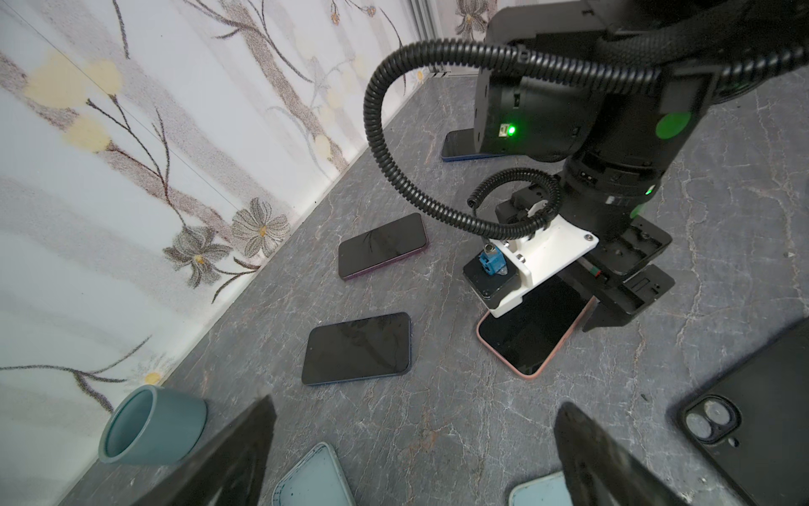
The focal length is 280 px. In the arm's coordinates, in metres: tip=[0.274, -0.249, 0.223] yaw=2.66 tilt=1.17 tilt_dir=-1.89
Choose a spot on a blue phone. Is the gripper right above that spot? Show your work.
Blue phone: at (360, 348)
Spot straight below the gripper: (494, 461)
Offset right in the picture ≈ -0.142 m
Offset up in the picture ≈ 0.111 m
Picture right, in the arm's axes = (cos(yaw), sin(yaw)) = (cos(2.66), sin(2.66)) = (-0.886, 0.463)
Picture up, in the arm's axes = (-sin(yaw), cos(yaw)) = (-0.463, -0.886)
Move = offset right * picture right + offset up * picture up = -0.142 * (-0.886, 0.463) + 0.111 * (-0.463, -0.886) = (0.074, -0.164) m
Target = tip + move = (0.274, -0.249) + (0.074, -0.164) = (0.348, -0.413) m
Length of the move = sqrt(0.074^2 + (-0.164)^2) = 0.180 m
Lined up (within 0.02 m)? 0.180 >= 0.02, so no
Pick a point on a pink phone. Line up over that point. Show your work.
Pink phone: at (523, 336)
Spot straight below the gripper: (494, 461)
Offset right in the picture ≈ 0.049 m
Offset up in the picture ≈ 0.098 m
Picture right, in the arm's axes = (cos(yaw), sin(yaw)) = (cos(2.66), sin(2.66)) = (-0.886, 0.463)
Picture up, in the arm's axes = (-sin(yaw), cos(yaw)) = (-0.463, -0.886)
Move = offset right * picture right + offset up * picture up = 0.049 * (-0.886, 0.463) + 0.098 * (-0.463, -0.886) = (-0.089, -0.064) m
Target = tip + move = (0.274, -0.249) + (-0.089, -0.064) = (0.185, -0.313) m
Length of the move = sqrt((-0.089)^2 + (-0.064)^2) = 0.110 m
Lined up to begin with (within 0.02 m)? 0.110 >= 0.02, so no
